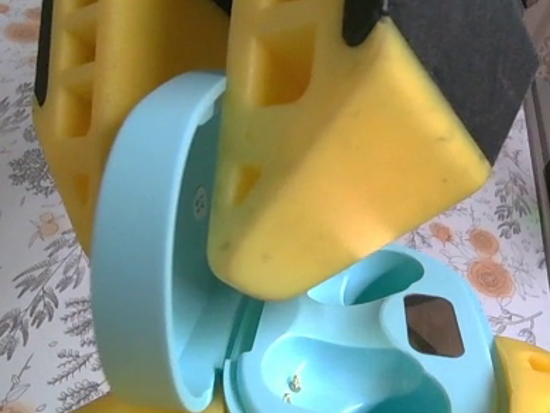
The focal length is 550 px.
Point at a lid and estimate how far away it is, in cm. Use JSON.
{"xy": [166, 314], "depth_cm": 5.8}
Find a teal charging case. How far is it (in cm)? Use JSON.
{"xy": [366, 405], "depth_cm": 7.6}
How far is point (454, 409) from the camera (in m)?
0.07
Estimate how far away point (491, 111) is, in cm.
8.4
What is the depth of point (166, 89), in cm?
6.9
